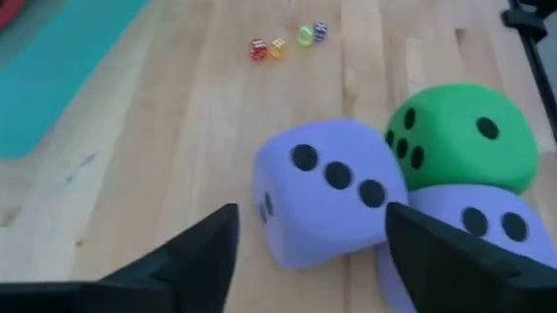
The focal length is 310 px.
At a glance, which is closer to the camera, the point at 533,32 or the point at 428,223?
the point at 428,223

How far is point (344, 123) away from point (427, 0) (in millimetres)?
307

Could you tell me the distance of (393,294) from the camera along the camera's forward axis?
0.707 ft

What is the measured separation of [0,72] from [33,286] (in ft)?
1.042

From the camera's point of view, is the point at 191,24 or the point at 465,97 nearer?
the point at 465,97

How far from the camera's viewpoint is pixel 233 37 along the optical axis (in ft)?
1.041

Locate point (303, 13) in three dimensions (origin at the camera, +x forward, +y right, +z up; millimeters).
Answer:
(348, 28, 160)

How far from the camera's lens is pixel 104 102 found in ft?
0.871

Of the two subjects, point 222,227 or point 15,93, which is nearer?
point 222,227

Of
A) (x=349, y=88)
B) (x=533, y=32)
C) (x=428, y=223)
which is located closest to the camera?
(x=428, y=223)

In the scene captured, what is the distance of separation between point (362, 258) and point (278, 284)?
6.7cm

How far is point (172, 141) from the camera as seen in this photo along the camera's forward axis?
258 millimetres

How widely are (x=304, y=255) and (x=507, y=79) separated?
33.9 cm

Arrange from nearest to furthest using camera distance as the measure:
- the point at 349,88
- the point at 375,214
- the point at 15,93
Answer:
the point at 375,214 < the point at 15,93 < the point at 349,88

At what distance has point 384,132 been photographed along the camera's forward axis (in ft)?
0.913

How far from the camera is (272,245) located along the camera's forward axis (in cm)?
19.7

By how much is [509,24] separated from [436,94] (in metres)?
0.284

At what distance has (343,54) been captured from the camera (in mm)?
331

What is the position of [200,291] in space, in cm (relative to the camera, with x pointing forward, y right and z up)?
(7.2, -1.8, -3.1)

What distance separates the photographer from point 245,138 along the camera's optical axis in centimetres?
27.0

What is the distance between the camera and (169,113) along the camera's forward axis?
269 mm

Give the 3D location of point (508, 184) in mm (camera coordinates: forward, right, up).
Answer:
(188, 141, -17)

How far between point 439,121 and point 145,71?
0.246m
